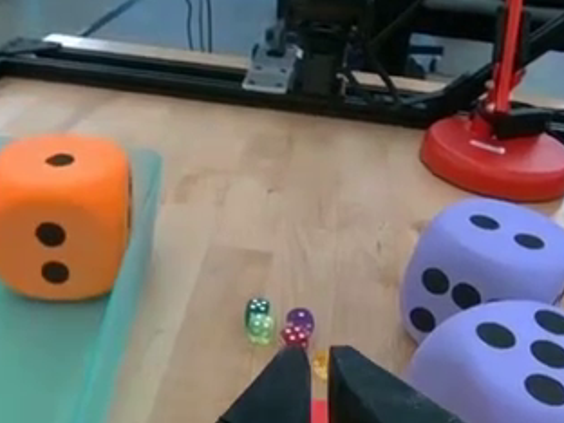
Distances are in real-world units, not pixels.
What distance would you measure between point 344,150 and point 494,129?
14.6 centimetres

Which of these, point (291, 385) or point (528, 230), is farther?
point (528, 230)

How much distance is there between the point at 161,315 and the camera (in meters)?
0.363

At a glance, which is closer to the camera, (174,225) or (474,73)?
(174,225)

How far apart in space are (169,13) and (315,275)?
394.2 cm

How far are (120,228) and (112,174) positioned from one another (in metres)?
0.032

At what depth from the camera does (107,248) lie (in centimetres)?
34.5

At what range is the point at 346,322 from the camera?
0.375 meters

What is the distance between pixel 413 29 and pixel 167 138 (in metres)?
0.560

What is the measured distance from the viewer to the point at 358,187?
1.753ft

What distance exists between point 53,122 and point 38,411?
37.0 centimetres

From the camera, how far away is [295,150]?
0.588m

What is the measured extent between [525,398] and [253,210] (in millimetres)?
290

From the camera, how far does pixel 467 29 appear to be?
0.988 m

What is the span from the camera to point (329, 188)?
1.734 ft

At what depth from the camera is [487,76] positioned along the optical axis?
0.643 m

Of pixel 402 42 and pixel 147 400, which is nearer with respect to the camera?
pixel 147 400

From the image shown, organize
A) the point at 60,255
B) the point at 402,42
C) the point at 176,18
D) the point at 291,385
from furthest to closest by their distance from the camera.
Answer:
the point at 176,18, the point at 402,42, the point at 60,255, the point at 291,385

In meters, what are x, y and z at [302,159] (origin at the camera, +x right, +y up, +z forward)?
(0.019, 0.048, 0.570)

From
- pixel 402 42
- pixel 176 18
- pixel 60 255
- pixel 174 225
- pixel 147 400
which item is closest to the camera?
pixel 147 400

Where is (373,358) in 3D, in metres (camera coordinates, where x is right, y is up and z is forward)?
(0.055, -0.089, 0.350)

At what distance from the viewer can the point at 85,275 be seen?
1.145 ft

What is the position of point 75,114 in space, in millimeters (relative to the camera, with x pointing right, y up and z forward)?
(-214, 99, 608)
